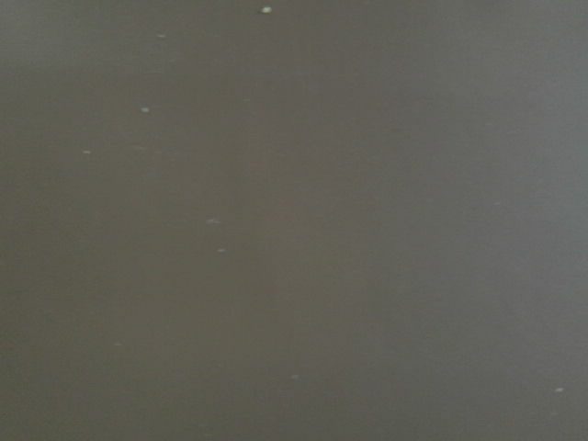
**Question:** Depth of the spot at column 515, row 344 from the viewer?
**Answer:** 24.3 cm.

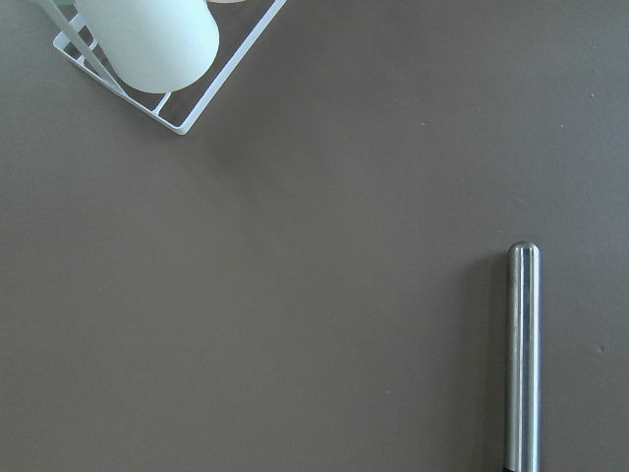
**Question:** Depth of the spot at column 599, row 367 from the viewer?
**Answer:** 37.2 cm.

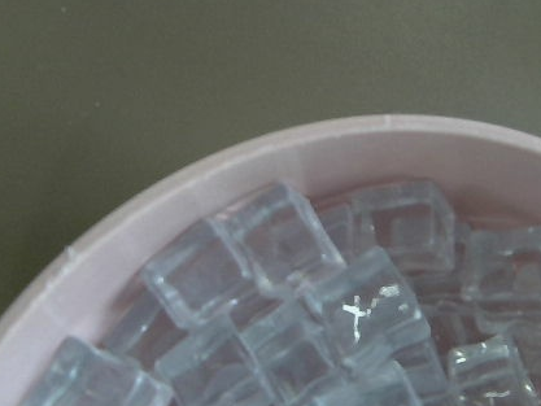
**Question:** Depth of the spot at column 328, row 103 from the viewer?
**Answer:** 22.6 cm.

